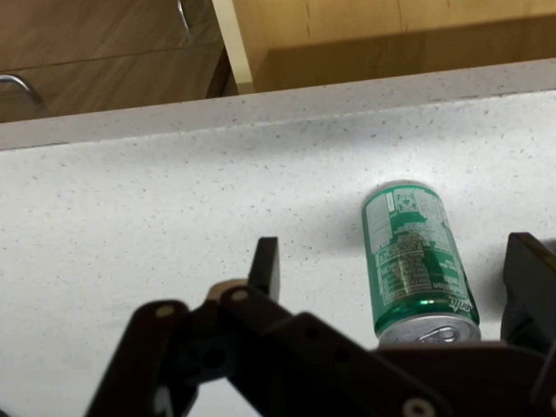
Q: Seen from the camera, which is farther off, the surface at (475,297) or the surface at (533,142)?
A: surface at (475,297)
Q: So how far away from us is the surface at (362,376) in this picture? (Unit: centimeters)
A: 7.8
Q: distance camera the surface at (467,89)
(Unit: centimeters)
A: 23.8
